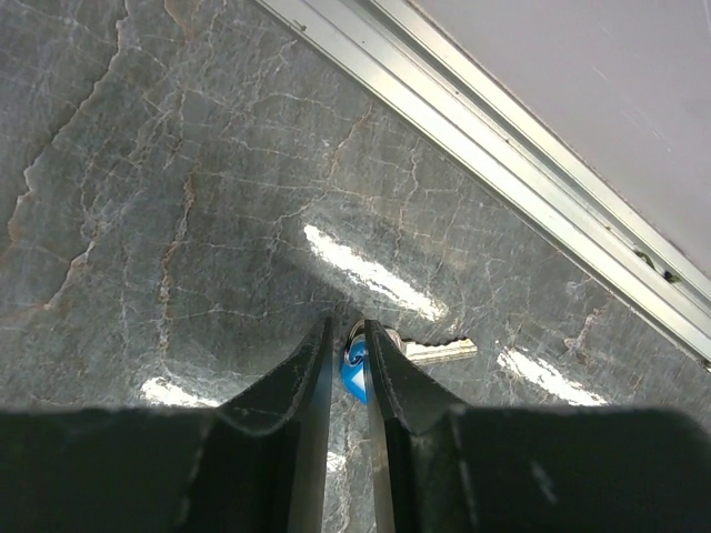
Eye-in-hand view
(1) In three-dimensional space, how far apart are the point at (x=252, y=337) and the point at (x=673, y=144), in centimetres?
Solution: ~16.6 cm.
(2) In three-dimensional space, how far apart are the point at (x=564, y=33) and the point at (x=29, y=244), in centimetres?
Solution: ~17.4 cm.
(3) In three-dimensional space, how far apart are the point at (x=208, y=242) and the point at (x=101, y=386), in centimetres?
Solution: ~6.0 cm.
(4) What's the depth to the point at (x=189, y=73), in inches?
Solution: ~5.2 in.
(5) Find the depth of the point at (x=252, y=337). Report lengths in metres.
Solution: ~0.152 m.
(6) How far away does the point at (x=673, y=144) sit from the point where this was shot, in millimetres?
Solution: ~155 mm.
